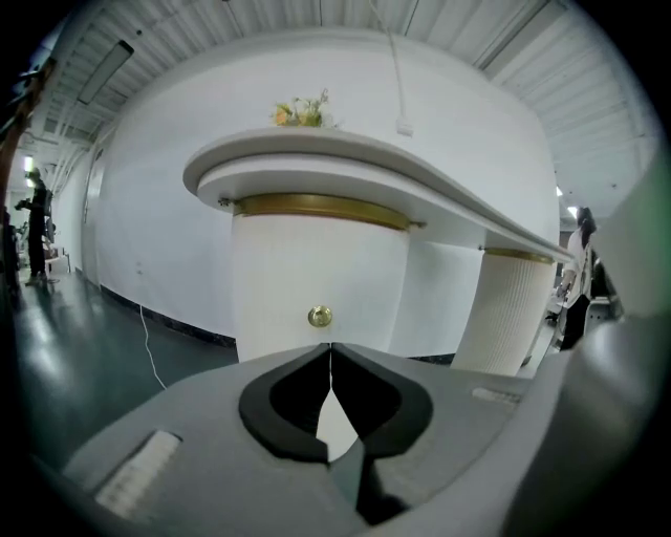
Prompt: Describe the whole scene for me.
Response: A gripper with dark jaws points at a white table with rounded supports and gold trim, standing against a white wall. Yellow flowers show above the tabletop, and a white cord lies on the dark, glossy floor. There are people in the background at the left and right sides.

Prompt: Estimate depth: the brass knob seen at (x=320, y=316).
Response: 17.8 centimeters

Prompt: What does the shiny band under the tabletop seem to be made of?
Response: It looks like gold-coloured metal, perhaps brass.

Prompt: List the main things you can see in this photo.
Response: Gripper, white table, round knob, flowers, white cord, people

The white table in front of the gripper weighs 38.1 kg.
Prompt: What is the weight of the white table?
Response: The white table weighs 38.1 kg.

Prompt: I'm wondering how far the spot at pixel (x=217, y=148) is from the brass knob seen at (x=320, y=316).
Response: 19.5 centimeters

